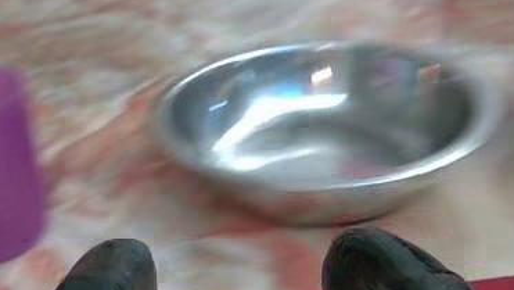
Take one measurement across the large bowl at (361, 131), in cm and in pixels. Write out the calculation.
Actual size ≈ 15.7 cm
Edge pixels: (163, 138), (492, 127)
Size in pixels = √((492 − 163)² + (138 − 127)²) = 329 px
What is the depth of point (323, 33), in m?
0.51
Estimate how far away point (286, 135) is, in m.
0.33
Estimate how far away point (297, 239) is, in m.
0.27
